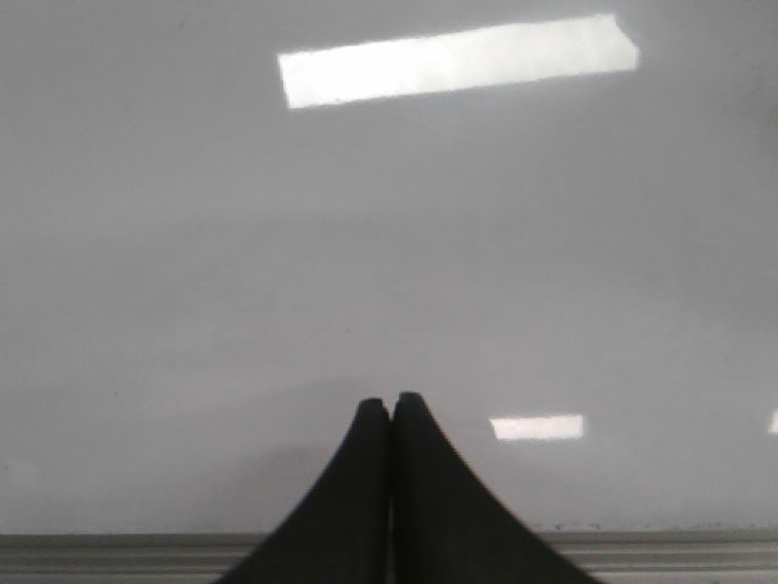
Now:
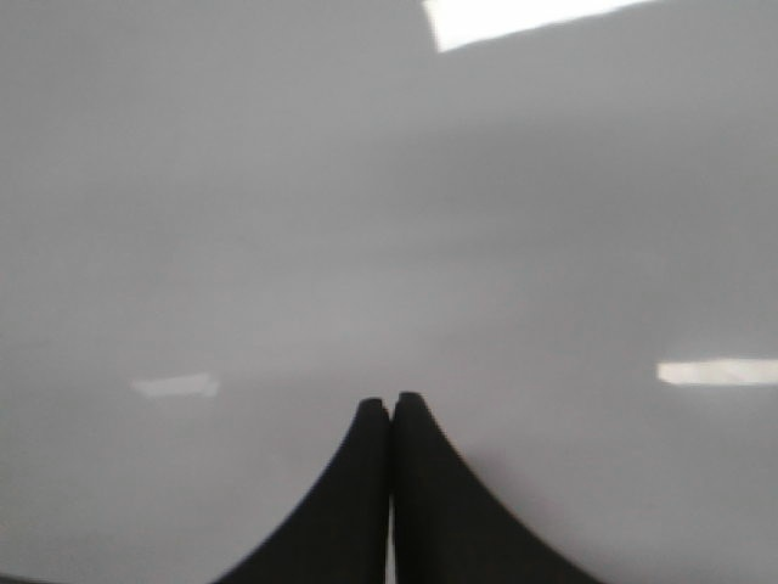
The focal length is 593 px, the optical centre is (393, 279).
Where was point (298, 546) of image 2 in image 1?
on the gripper
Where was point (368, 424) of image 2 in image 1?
on the gripper
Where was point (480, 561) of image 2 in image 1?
on the gripper
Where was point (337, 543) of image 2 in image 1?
on the gripper
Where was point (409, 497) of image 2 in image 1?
on the gripper
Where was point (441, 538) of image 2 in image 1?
on the gripper
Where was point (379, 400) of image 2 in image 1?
on the gripper
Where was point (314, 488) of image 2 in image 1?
on the gripper
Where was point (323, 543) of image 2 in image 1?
on the gripper
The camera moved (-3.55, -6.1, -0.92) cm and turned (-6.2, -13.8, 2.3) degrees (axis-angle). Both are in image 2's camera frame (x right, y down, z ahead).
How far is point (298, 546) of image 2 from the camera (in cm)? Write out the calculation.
Same point in image 1: it moves with the camera, so can't triangulate
Depth by eye ≈ 6.7 cm
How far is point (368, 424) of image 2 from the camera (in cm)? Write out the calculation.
Same point in image 1: it moves with the camera, so can't triangulate
Depth by eye ≈ 10.1 cm
